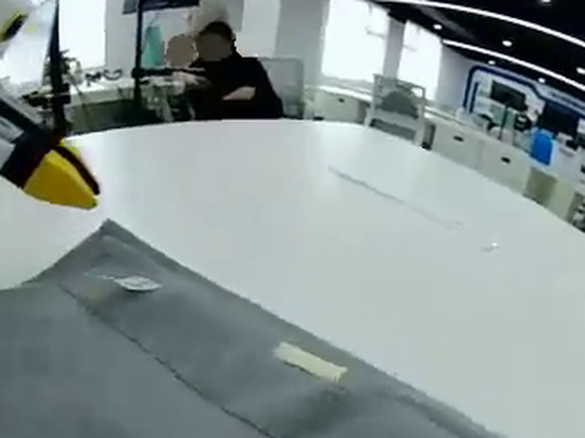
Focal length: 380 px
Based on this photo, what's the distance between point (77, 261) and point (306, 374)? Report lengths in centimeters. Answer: approximately 19.0 centimeters
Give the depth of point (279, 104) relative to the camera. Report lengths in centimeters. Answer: approximately 228.7 centimeters
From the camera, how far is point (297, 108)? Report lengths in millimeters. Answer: approximately 2667 millimeters
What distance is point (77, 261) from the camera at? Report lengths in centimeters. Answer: approximately 25.1 centimeters
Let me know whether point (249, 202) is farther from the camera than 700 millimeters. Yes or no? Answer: no
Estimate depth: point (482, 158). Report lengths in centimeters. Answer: approximately 250.5 centimeters
